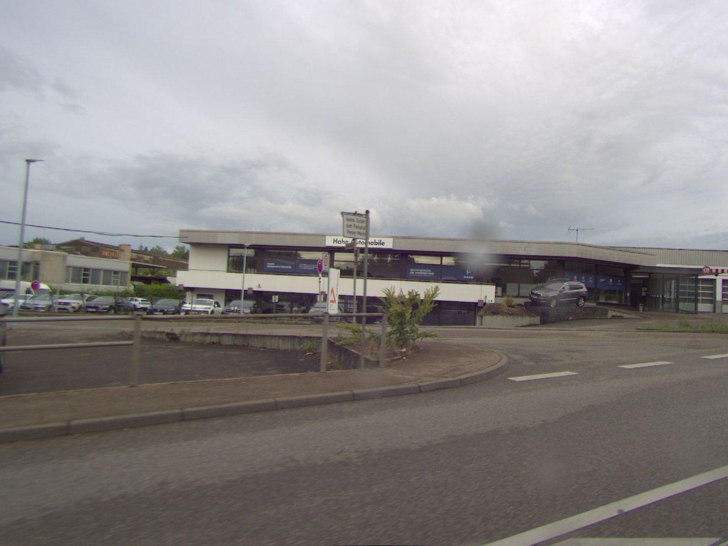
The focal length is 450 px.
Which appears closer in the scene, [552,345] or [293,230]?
[552,345]

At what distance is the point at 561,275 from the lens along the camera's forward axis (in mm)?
33638

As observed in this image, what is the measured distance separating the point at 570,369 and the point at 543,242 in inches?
1049

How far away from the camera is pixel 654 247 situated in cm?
4114

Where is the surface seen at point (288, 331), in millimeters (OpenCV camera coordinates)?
(-2557, 1917, 15255)

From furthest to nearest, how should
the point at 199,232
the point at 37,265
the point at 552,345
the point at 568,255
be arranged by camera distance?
the point at 37,265 > the point at 199,232 > the point at 568,255 > the point at 552,345

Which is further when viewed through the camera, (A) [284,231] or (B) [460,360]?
(A) [284,231]

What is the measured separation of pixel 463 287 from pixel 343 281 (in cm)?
919

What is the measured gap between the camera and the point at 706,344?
37.0 ft

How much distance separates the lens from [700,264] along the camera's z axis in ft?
108

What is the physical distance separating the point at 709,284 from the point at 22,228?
50.4m

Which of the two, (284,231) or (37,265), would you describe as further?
(37,265)

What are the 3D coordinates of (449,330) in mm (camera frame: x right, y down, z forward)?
(3003, 1933, 15533)

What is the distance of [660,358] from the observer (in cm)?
886

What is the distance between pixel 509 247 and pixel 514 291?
3652mm

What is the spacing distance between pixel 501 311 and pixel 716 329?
13.8m

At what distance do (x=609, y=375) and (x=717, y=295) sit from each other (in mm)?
43570

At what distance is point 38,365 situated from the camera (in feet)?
32.3

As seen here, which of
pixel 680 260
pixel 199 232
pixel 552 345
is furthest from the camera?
pixel 680 260

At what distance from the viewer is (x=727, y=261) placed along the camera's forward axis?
131 ft

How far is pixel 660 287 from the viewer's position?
1604 inches

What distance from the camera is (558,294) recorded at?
95.8ft

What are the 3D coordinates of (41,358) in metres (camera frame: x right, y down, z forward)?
(-7.39, 1.88, 10.57)
